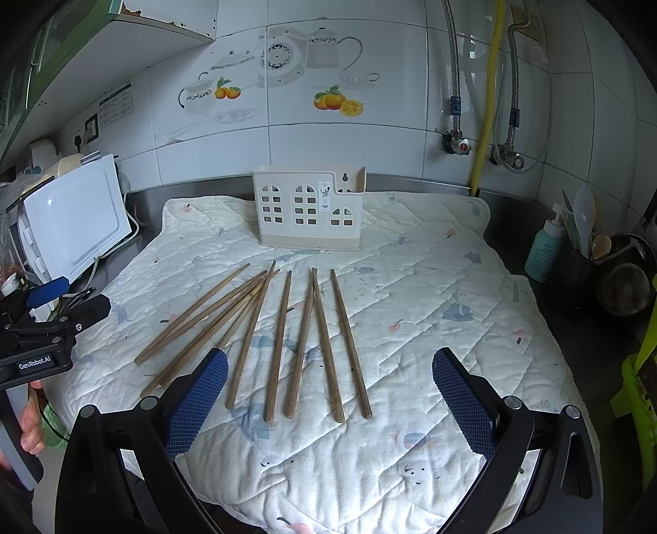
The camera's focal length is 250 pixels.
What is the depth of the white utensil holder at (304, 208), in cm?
43.9
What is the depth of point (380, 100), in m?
0.406
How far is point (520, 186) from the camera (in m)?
0.445
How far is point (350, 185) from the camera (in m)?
0.438
